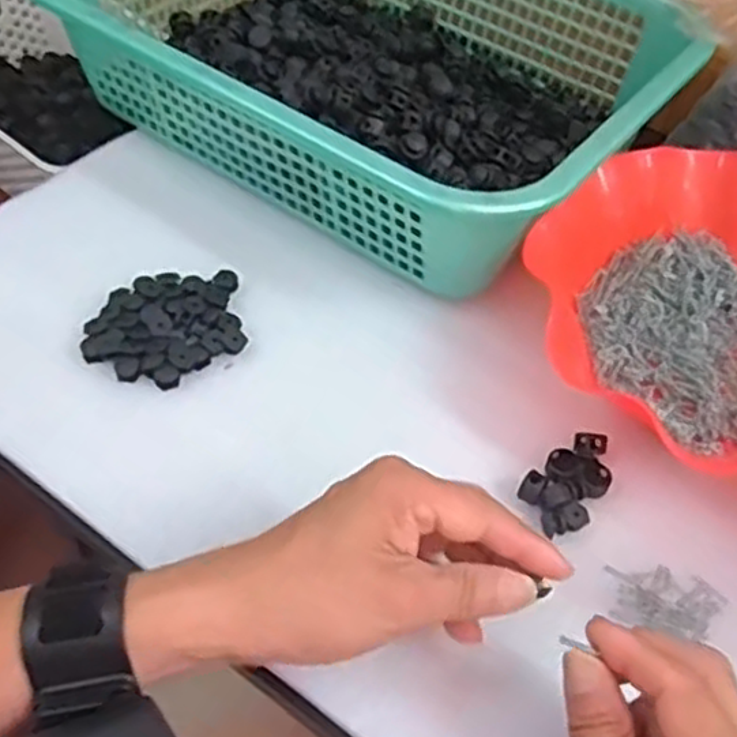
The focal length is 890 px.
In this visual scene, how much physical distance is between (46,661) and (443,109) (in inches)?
16.20

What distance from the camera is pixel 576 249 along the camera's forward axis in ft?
1.702

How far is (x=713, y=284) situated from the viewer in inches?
20.86

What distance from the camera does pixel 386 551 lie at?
34.3cm

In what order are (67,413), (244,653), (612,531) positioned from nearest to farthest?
(244,653)
(612,531)
(67,413)

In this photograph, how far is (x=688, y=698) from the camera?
30.5cm

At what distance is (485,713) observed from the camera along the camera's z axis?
387 millimetres

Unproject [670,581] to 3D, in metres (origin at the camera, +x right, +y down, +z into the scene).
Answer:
(0.146, 0.102, 0.420)

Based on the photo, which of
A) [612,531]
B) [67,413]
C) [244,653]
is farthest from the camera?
[67,413]

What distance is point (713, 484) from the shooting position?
45.1 cm

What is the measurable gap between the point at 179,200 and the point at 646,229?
0.963 feet

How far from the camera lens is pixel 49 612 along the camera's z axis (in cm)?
33.0

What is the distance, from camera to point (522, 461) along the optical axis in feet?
1.501

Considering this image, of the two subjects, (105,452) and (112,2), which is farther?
(112,2)

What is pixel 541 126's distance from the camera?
62.5 cm

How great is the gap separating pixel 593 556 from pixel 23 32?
2.833 feet

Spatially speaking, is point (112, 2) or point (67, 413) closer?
point (67, 413)

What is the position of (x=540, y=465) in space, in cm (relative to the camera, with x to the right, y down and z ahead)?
(8.9, 5.0, 45.6)

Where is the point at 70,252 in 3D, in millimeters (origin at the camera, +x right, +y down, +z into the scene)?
(-173, -67, 532)

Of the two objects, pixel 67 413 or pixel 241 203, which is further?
pixel 241 203

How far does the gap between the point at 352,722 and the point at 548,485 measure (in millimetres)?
148

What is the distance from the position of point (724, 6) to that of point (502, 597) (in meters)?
0.410

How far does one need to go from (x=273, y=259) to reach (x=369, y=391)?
119 millimetres
